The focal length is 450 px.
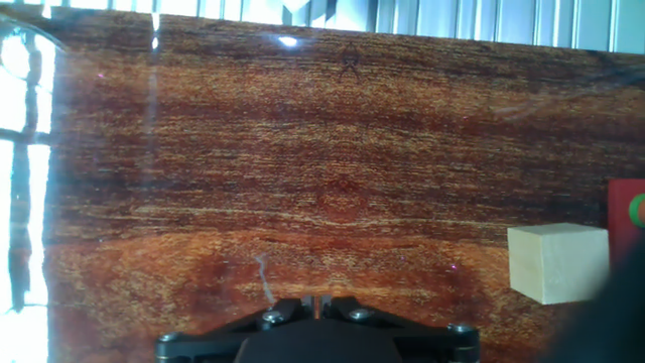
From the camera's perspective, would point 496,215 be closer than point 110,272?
No

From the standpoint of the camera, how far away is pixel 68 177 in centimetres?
40.5

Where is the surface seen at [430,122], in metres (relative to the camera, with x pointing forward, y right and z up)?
(0.434, 0.100, 0.052)

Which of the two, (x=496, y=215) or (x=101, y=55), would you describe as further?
(x=496, y=215)

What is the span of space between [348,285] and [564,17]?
33.5cm

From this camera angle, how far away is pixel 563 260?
38.0cm

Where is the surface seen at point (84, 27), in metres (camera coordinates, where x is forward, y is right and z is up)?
(0.408, -0.215, 0.133)

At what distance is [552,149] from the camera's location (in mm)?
443

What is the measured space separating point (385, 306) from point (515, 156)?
19.0 cm

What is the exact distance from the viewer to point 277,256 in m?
0.420

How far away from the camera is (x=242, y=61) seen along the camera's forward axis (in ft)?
1.378

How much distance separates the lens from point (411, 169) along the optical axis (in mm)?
432

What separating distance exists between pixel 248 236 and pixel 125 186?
0.388ft

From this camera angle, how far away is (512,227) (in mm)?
435

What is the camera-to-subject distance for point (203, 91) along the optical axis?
417mm

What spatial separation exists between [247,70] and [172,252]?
17.9 cm

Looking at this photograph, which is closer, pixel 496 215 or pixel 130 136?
pixel 130 136

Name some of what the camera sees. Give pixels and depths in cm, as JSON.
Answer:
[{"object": "cube", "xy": [558, 263], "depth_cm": 37.9}]
